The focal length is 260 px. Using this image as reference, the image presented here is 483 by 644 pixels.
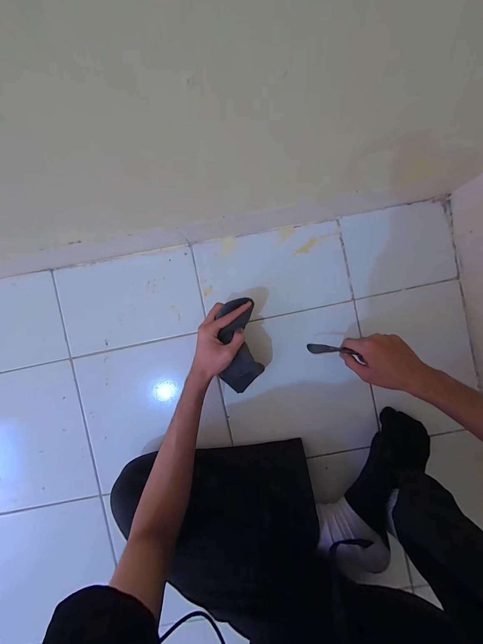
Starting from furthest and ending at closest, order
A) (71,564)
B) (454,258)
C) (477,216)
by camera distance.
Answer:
(71,564) > (454,258) > (477,216)

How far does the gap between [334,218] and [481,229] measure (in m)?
0.244

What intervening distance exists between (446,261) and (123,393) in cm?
70.3

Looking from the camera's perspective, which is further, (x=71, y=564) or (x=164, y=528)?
(x=71, y=564)

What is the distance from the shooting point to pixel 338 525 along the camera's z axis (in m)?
0.470

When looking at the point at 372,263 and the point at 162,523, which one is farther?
the point at 372,263

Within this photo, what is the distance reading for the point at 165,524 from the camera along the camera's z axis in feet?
1.285

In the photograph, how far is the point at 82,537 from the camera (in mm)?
675

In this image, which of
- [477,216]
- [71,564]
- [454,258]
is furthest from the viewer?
[71,564]

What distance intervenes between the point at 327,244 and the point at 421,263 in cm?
18.8

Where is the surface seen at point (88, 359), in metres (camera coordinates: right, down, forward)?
(-0.320, 0.078, 0.552)

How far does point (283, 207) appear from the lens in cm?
51.8

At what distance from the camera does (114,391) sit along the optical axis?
0.557m

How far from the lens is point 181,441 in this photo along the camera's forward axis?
1.431 ft

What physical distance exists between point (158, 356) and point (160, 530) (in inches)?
11.81

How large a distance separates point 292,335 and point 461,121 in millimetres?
441

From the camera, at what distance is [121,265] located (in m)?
0.543

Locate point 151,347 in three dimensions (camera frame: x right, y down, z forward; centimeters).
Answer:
(-19.2, 5.5, 56.5)

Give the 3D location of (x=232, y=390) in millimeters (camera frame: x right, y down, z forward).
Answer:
(-19, 140, 540)

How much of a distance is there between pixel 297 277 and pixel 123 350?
39.4 cm

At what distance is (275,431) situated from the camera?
1.756 feet

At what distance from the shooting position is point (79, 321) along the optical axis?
545 mm

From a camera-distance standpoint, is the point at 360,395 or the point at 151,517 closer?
the point at 151,517
